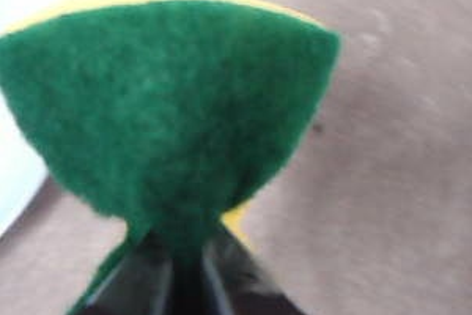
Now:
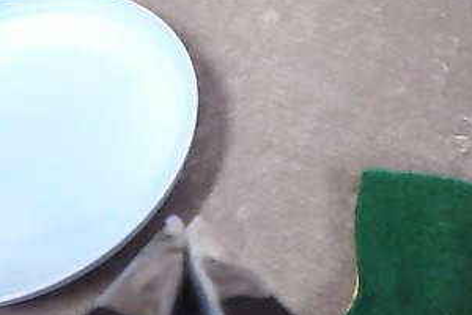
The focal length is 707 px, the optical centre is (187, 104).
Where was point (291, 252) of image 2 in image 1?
hidden
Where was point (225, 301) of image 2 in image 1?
on the gripper
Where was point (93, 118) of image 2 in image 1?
out of view
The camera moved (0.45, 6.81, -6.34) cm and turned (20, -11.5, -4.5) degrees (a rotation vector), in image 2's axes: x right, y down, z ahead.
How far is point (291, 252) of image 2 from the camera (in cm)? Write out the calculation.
Same point in image 1: hidden, so can't triangulate
Depth by eye ≈ 31.8 cm
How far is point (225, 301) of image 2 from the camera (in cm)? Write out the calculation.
Same point in image 1: it moves with the camera, so can't triangulate
Depth by eye ≈ 9.8 cm
